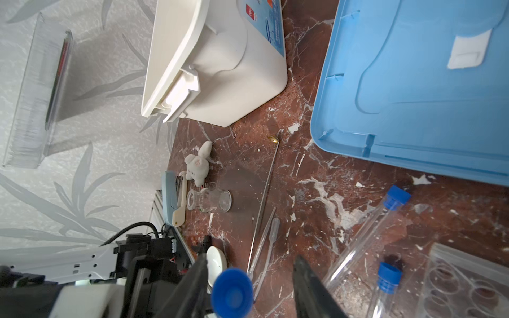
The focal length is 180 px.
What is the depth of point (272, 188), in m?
0.29
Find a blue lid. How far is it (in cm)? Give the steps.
Pixel: (389, 274)
Edge pixels: (382, 290), (392, 266)
Apparent size = √((392 - 382)² + (290 - 266)²) = 26 px
Real size ≈ 2.4 cm
Depth = focal length · real size / apparent size = 180 · 2.4 / 26 = 16.6 cm
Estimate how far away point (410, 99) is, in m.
0.17
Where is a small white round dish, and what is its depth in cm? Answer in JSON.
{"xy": [216, 260], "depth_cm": 35.3}
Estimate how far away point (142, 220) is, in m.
0.77
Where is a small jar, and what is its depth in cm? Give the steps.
Pixel: (209, 200)
Edge pixels: (186, 200), (231, 200)
Apparent size = 231 - 186 = 45 px
Real size ≈ 8.6 cm
Depth = focal length · real size / apparent size = 180 · 8.6 / 45 = 34.4 cm
